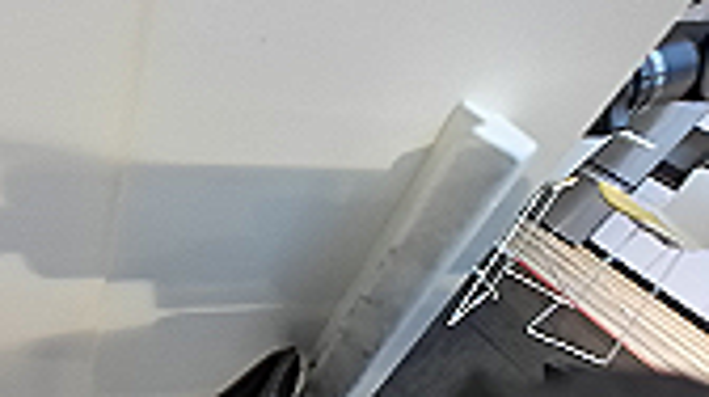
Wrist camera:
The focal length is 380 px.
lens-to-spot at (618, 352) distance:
2.2 m
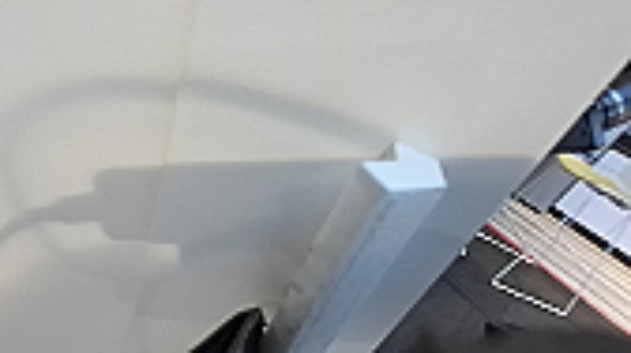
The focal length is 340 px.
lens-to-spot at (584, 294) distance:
2.4 m
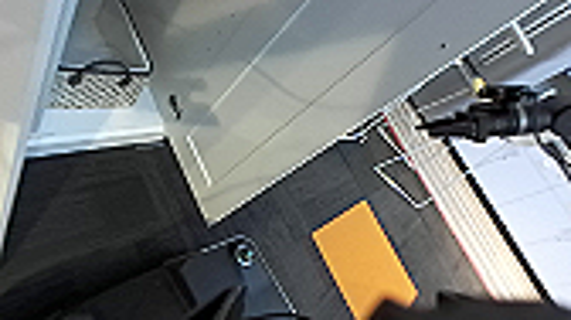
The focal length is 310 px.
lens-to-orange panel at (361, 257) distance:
1.6 m
